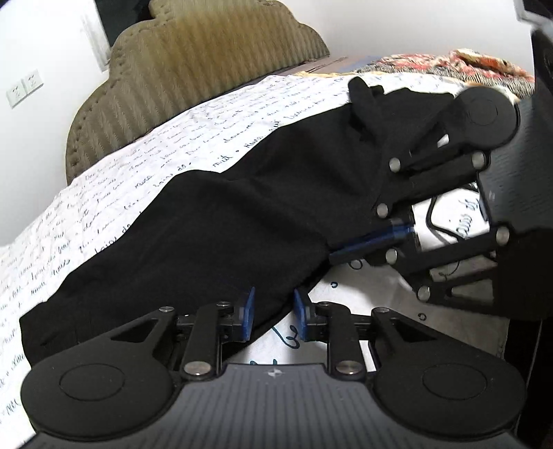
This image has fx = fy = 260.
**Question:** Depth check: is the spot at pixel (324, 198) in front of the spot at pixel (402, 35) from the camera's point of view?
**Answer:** yes

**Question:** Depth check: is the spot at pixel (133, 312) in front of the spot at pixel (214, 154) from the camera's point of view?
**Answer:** yes

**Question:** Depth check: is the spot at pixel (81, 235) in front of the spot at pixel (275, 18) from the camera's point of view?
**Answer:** yes

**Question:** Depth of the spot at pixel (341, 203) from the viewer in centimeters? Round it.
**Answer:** 23 centimetres

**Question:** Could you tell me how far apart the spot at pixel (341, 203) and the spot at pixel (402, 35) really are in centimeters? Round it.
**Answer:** 185 centimetres

